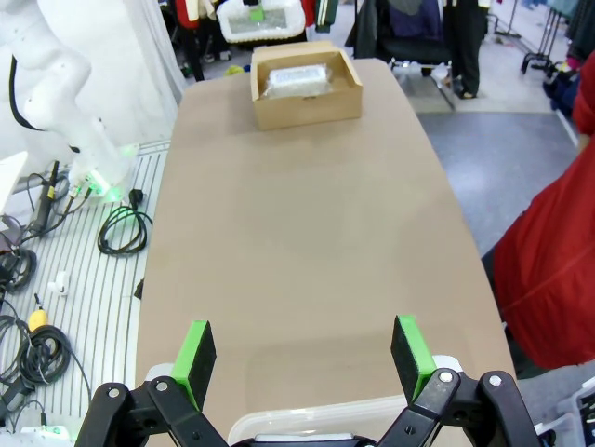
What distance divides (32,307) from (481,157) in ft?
7.781

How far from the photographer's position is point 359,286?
1.745 ft

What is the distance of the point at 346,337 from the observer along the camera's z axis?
487 millimetres

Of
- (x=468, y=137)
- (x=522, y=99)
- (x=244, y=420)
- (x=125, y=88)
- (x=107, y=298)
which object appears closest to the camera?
(x=244, y=420)

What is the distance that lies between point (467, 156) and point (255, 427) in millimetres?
2085

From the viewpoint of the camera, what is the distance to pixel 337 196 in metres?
0.636

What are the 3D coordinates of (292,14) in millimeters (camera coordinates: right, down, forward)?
(-10, -383, 518)

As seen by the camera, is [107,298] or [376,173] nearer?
[376,173]

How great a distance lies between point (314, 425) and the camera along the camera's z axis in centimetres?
37.8

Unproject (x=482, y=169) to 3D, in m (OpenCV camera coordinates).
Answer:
(1.151, -0.387, 1.890)

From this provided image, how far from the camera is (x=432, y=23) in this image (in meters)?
2.128

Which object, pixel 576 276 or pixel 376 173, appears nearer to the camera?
pixel 576 276

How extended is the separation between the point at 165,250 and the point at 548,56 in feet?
12.243

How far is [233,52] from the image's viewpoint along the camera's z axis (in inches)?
106.57

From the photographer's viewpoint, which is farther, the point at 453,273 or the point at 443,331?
the point at 453,273

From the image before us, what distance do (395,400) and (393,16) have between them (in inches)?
101.14

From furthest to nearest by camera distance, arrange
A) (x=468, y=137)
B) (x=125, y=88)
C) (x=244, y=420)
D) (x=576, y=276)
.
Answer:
(x=468, y=137) → (x=125, y=88) → (x=576, y=276) → (x=244, y=420)

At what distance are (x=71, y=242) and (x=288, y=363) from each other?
2.380ft

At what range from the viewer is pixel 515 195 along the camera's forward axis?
1752mm

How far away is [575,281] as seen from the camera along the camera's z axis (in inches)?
15.89

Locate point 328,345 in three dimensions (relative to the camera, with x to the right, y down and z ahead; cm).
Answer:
(4.5, 16.9, 48.4)

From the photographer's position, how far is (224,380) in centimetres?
46.5

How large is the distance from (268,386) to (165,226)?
0.365m
